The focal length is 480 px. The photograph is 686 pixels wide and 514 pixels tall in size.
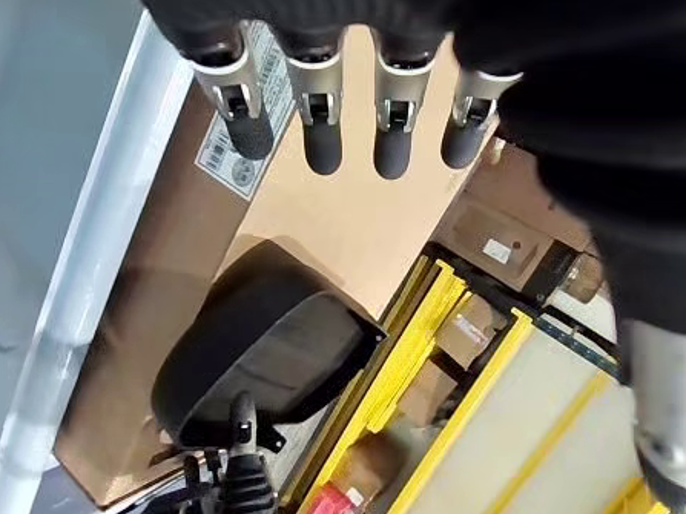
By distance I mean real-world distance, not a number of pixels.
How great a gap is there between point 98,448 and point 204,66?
0.313 metres

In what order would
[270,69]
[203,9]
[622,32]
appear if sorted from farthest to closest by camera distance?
[270,69] → [203,9] → [622,32]

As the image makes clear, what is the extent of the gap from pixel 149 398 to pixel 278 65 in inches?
8.49

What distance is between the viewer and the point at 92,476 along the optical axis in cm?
33.1

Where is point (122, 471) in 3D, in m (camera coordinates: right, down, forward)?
(-0.151, 0.147, 0.322)

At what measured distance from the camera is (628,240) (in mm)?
60

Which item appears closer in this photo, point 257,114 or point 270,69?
point 257,114

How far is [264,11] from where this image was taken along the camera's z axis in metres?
0.076

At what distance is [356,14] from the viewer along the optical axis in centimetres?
7.1

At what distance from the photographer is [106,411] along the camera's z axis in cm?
32.2

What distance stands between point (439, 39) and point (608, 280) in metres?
0.069

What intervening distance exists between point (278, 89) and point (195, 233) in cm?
9.7

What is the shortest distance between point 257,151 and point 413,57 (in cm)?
6.2

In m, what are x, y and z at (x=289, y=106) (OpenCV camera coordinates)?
(-0.029, -0.081, 0.260)

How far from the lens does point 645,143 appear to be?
0.051 meters

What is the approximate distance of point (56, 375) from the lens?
31.4cm

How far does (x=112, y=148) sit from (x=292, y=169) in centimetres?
10.5

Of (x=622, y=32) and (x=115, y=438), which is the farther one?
(x=115, y=438)

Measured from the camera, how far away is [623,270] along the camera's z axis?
0.066 meters

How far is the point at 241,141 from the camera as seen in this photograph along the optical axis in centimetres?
15.2

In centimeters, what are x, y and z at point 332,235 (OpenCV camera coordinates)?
(-0.8, -1.8, 37.5)

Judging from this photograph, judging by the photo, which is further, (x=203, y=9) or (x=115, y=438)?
(x=115, y=438)

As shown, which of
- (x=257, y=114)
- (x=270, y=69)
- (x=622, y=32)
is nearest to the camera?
(x=622, y=32)
